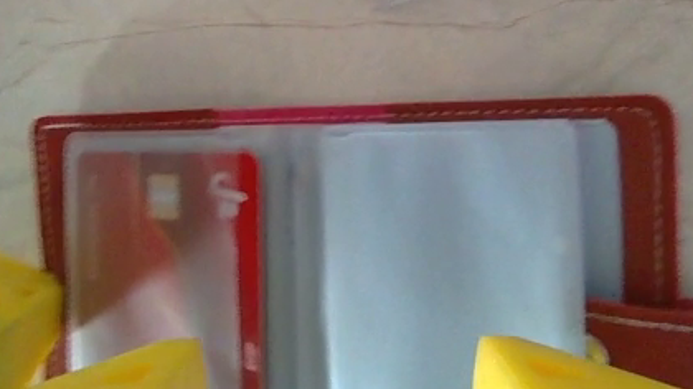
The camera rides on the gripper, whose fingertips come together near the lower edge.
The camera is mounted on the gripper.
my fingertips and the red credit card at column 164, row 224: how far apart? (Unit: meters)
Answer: approximately 0.078 m
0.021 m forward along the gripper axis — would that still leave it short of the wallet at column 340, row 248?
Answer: yes
